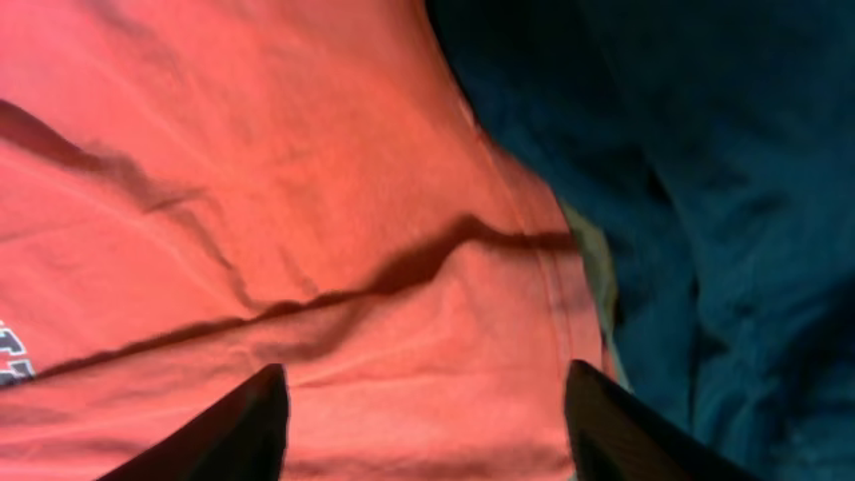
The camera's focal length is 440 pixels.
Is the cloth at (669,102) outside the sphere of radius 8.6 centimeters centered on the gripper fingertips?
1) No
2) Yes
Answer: 2)
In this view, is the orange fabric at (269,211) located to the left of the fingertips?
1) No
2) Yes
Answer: 2)
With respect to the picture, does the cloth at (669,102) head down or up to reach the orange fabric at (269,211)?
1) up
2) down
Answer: 2)
